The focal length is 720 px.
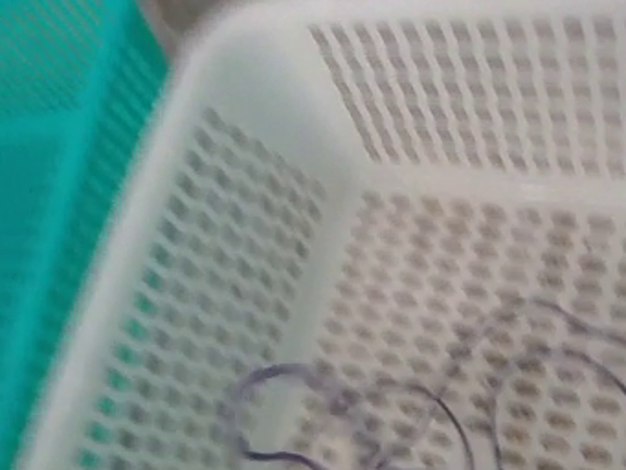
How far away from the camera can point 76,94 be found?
0.482 meters

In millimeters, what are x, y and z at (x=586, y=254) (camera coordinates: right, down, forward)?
(116, 8, 298)

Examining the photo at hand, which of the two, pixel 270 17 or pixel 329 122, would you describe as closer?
pixel 270 17

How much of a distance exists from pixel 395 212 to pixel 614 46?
13.5 cm

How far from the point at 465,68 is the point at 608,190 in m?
0.082

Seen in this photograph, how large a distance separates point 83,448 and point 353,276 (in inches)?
5.65

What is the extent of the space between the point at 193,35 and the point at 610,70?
301mm

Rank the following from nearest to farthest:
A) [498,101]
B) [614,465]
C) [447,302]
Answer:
[614,465], [498,101], [447,302]

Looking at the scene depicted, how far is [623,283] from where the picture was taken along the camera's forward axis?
0.286 m

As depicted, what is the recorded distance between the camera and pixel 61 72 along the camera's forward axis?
465 mm

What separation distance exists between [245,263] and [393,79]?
0.336ft

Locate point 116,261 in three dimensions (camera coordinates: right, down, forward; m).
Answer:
(-0.076, 0.010, 0.283)

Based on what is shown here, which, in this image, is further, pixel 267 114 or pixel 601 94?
pixel 267 114

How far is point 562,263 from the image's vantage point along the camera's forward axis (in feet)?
0.989

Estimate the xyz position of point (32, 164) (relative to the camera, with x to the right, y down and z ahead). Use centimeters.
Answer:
(-19.0, -4.8, 49.8)

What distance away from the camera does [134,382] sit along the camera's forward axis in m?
0.286

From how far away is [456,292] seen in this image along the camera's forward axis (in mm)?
319

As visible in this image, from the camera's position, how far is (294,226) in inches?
13.39

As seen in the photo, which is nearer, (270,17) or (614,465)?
(614,465)

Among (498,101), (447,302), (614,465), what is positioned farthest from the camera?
(447,302)

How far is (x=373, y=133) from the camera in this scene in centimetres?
33.6

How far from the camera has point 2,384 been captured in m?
0.285

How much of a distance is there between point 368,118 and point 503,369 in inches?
5.00
